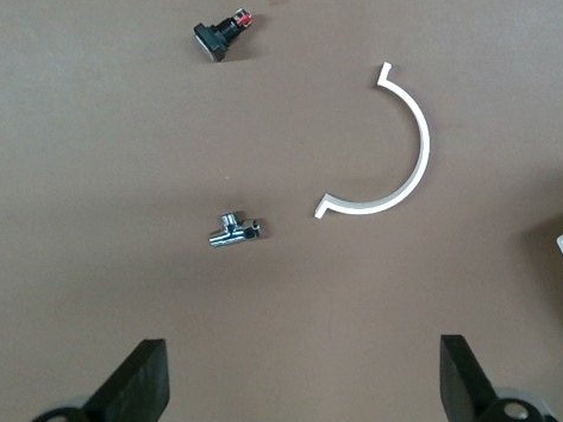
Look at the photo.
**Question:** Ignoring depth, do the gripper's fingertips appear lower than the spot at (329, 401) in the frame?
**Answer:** no

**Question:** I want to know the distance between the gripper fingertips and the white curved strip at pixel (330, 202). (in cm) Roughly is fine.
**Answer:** 38

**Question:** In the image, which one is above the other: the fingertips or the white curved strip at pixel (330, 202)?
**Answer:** the white curved strip at pixel (330, 202)

